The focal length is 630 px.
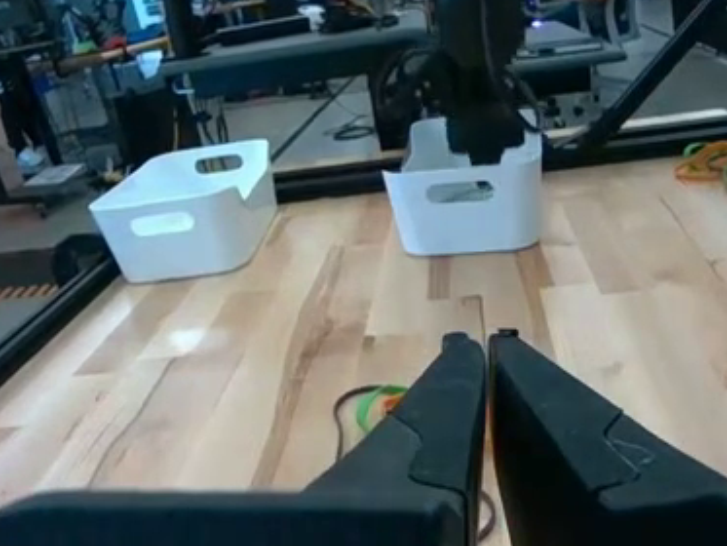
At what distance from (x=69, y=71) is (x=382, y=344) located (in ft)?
12.33

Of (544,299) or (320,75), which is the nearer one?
(544,299)

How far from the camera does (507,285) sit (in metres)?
0.49

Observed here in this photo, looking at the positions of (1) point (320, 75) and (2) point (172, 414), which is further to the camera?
(1) point (320, 75)

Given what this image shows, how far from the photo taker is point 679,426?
1.049ft

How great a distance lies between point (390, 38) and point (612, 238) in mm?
621

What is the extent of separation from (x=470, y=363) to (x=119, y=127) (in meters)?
3.73

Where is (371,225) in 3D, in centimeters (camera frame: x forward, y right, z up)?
(66.0, 1.0, 5.0)

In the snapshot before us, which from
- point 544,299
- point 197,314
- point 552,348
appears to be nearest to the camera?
point 552,348

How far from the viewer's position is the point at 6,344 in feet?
1.73

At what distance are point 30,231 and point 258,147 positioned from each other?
3.33m

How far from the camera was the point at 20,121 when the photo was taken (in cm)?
375.8

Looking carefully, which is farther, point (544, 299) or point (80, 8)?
point (80, 8)

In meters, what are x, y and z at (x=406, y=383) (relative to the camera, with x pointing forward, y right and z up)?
(0.403, 0.028, -0.070)

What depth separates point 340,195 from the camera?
0.77m

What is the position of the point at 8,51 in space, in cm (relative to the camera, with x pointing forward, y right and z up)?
(341.4, -183.0, 115.0)

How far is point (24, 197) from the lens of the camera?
3670 mm

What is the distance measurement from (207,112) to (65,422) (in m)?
0.88

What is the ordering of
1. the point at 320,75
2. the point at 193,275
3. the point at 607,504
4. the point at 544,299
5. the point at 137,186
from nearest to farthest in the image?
the point at 607,504 → the point at 544,299 → the point at 193,275 → the point at 137,186 → the point at 320,75

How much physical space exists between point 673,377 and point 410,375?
0.524 ft

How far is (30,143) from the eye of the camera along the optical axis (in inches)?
151.36

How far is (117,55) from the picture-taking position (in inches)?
149.62

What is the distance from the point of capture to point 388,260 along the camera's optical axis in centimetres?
57.6
